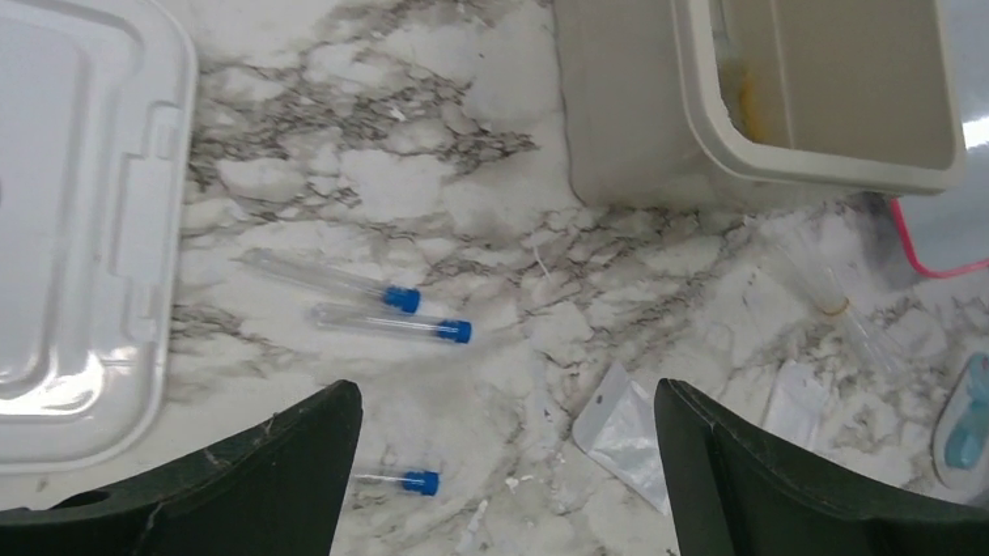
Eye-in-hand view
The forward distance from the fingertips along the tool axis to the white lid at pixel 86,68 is 0.162 m.
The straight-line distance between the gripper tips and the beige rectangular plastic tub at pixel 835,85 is 0.372 m.
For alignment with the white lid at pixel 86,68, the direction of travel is left.
